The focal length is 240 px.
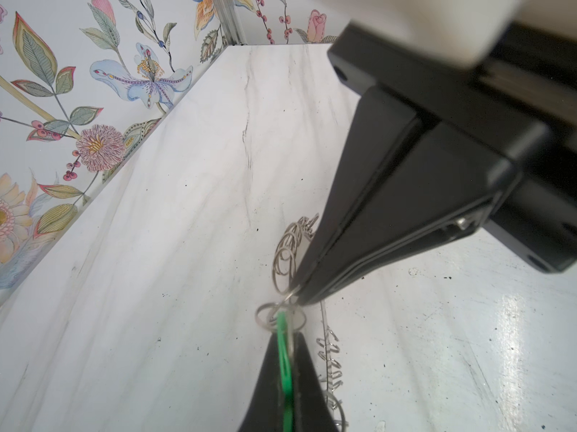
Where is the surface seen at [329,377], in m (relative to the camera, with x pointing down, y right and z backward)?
(0.143, 0.039, -0.235)

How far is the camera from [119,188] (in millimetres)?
442

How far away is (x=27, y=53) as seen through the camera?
1.157 ft

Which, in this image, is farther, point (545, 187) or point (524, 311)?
point (524, 311)

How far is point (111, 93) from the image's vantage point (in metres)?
0.464

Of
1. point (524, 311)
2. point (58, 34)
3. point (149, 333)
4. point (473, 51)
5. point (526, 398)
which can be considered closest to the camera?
point (473, 51)

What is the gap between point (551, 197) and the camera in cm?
7.1

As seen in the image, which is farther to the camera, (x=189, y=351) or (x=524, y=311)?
(x=189, y=351)

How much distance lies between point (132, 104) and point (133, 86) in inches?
1.28

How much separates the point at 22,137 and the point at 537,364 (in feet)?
2.242

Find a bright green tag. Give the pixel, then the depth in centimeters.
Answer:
[283, 351], 8.3 centimeters

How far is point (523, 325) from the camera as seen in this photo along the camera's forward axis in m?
0.224

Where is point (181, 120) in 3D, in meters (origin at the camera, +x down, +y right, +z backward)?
(-0.190, -0.228, -0.511)

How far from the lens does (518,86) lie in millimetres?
60

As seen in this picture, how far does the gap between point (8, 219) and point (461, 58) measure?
581 millimetres

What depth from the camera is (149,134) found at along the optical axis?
1.796 ft

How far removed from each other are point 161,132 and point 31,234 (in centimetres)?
27.4

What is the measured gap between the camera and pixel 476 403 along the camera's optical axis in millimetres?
206
